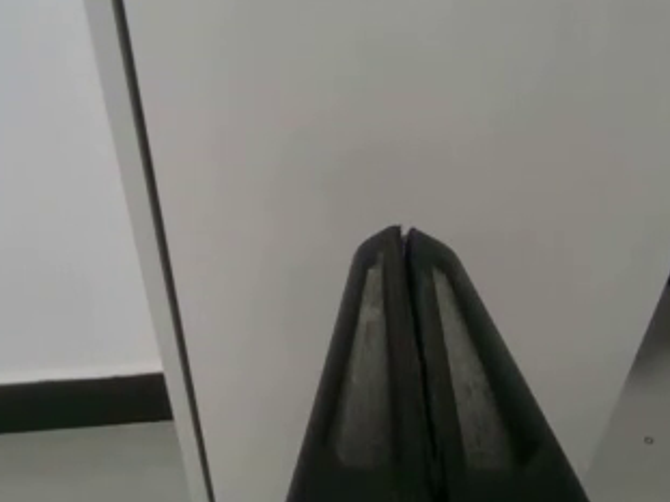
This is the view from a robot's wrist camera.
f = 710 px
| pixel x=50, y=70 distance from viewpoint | 51.8 centimeters |
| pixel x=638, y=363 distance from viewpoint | 64.2 centimeters |
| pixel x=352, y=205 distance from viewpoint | 27.8 centimeters |
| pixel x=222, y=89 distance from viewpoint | 23.9 centimeters |
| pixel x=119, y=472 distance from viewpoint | 69.9 centimeters |
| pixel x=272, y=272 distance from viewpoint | 29.1 centimeters |
